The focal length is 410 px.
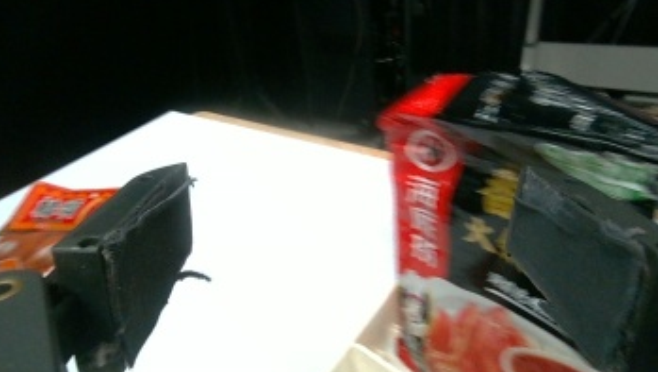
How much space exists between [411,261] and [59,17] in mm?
1279

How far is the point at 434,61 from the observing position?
7.486 feet

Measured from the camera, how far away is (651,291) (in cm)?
6.7

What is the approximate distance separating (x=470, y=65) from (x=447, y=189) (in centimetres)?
218.8

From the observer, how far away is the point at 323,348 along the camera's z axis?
0.322m

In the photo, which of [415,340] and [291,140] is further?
[291,140]

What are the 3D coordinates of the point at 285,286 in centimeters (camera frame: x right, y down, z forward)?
(-4.0, 9.1, 37.8)

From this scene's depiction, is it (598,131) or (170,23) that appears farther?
(170,23)

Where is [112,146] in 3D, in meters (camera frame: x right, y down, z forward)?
(-0.365, -0.067, 0.666)

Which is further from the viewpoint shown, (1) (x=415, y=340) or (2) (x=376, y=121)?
(2) (x=376, y=121)

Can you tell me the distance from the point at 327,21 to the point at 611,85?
3.426ft

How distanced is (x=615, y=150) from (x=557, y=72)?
164.3cm

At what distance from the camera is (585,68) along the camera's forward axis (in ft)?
4.886

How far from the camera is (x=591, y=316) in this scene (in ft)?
0.255

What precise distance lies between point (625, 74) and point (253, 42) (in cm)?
135.3

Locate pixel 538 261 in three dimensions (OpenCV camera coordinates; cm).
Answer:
(4.5, 1.6, 9.2)

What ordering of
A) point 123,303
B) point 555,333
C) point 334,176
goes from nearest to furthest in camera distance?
1. point 123,303
2. point 555,333
3. point 334,176

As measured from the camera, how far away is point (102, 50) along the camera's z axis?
4.033 feet

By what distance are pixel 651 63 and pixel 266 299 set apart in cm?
157.6

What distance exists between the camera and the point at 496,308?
0.212m

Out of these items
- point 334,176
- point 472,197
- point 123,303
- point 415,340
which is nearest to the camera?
point 123,303

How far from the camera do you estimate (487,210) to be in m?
0.207

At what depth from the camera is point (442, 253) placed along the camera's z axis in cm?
24.0
